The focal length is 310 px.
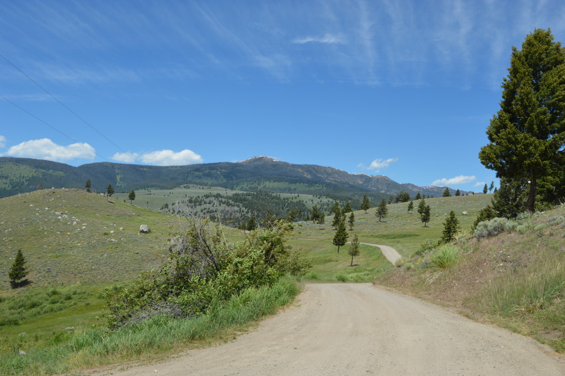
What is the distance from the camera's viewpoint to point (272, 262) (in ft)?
48.3

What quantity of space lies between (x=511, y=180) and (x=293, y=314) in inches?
774

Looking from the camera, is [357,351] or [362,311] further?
[362,311]

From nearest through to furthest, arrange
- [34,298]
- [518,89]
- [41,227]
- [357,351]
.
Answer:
1. [357,351]
2. [518,89]
3. [34,298]
4. [41,227]

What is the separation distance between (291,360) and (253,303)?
149 inches

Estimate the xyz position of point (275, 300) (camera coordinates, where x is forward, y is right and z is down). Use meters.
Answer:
(10.35, -0.23, 3.81)

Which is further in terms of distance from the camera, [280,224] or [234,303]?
[280,224]

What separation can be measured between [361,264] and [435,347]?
47.6m

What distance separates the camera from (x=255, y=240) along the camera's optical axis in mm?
13758

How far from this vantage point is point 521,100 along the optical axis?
57.9 ft

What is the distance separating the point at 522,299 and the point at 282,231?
9.11 meters

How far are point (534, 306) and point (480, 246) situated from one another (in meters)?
6.31

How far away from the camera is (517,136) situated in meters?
17.5

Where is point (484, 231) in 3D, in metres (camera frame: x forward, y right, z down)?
(14.95, 9.86, 2.13)

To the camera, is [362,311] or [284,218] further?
[284,218]

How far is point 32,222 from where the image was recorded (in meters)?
71.7

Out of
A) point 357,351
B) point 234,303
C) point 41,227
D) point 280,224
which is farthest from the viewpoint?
point 41,227

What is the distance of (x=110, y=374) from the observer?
5.49 metres

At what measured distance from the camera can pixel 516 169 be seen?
18.4 meters

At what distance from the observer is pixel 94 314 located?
30.3 meters

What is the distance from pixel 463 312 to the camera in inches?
387

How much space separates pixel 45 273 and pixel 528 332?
205ft

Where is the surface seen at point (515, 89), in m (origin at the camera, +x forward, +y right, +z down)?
(18.20, 13.87, -5.85)
